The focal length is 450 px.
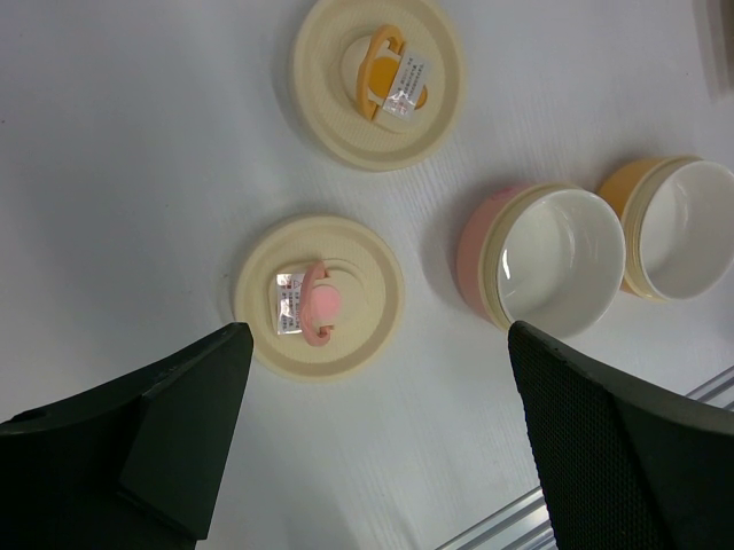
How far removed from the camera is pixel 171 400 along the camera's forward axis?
3.72 inches

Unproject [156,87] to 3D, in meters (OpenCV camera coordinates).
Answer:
(-0.125, -0.109, 0.257)

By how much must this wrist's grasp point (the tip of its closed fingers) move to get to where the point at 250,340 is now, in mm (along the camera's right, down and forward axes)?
(-43, 3, 3)

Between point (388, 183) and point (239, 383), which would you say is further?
point (388, 183)

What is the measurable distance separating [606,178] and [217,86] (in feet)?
1.009

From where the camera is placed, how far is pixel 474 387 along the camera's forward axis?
371 mm

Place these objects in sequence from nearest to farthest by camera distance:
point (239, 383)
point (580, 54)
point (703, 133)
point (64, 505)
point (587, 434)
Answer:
1. point (64, 505)
2. point (587, 434)
3. point (239, 383)
4. point (580, 54)
5. point (703, 133)

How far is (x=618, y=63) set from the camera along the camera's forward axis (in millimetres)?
352

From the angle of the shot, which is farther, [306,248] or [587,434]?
[306,248]

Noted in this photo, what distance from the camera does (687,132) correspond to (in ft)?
1.276

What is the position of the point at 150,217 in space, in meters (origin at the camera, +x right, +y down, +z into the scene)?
(-0.134, -0.035, 0.269)

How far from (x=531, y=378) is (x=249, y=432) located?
24.6 cm

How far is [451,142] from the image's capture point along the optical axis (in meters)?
0.321

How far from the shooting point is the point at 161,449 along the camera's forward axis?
90mm

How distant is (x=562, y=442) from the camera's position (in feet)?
0.346

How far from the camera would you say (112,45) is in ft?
0.808

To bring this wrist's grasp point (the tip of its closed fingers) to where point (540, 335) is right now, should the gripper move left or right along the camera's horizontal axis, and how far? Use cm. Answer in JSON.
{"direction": "right", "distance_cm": 4.6}

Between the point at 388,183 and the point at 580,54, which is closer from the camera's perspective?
the point at 388,183

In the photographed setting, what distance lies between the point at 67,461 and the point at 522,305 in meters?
0.333

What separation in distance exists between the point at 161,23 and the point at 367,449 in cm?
31.8

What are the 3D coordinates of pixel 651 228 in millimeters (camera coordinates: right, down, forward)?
(239, -40, 380)

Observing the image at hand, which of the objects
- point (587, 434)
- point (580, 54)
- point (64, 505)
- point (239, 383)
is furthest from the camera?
point (580, 54)

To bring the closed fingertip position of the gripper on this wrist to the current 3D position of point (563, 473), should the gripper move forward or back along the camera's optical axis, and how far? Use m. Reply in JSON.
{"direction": "back", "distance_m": 0.045}

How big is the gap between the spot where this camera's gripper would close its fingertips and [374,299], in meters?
0.166

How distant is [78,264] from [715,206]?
46.8 centimetres

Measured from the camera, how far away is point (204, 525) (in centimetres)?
11.2

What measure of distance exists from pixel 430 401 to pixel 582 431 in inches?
10.74
